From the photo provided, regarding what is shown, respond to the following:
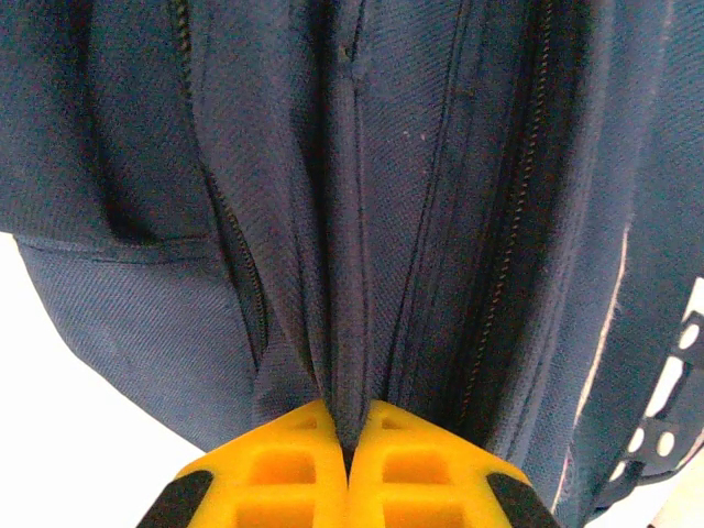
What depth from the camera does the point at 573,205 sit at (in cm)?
8.8

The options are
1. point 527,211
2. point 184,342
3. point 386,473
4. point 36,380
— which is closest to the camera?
point 386,473

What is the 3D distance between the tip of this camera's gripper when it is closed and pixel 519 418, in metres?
0.04

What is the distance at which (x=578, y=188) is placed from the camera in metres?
0.09

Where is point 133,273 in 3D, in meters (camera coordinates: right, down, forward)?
(-0.052, 0.001, 0.106)

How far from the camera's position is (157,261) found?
10.7 cm

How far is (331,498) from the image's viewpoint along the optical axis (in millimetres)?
58

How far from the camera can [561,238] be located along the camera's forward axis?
3.47 inches

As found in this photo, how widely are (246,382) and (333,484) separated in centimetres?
6.5

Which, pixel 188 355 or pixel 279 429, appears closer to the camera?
pixel 279 429

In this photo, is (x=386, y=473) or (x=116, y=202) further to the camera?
(x=116, y=202)

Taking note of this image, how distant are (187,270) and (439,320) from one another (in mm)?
64

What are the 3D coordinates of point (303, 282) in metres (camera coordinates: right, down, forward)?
(-0.008, 0.003, 0.081)

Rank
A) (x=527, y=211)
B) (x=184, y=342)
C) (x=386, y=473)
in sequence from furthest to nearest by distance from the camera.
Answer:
(x=184, y=342)
(x=527, y=211)
(x=386, y=473)

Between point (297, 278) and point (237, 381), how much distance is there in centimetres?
5.3

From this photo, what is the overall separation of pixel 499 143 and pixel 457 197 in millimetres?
15

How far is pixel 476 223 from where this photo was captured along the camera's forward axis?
99mm

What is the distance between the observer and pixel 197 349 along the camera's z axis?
116 mm

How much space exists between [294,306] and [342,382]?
1.7 cm

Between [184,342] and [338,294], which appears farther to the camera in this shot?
[184,342]

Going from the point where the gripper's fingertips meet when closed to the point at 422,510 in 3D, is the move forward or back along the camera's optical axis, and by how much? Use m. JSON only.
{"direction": "back", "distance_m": 0.034}

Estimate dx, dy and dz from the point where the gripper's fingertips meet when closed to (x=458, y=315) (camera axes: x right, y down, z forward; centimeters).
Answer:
(2.6, -2.3, 1.0)

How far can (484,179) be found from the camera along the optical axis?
9.7 cm

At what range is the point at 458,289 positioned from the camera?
0.10m

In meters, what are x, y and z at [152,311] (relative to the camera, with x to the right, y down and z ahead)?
(-0.049, 0.011, 0.110)

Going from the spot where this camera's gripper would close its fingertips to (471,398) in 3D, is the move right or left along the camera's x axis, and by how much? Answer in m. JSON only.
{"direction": "right", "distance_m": 0.030}
